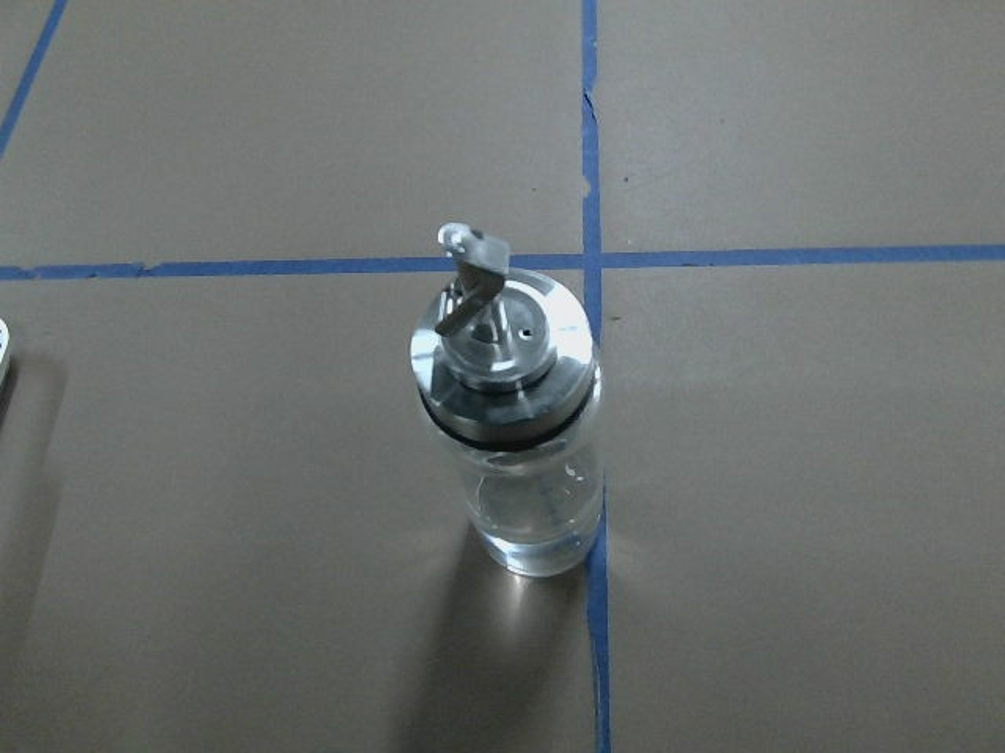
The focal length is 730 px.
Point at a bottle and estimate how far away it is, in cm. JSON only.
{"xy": [504, 352], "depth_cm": 19.2}
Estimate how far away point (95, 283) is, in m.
0.430
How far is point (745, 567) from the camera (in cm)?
32.9
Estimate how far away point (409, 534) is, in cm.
34.8
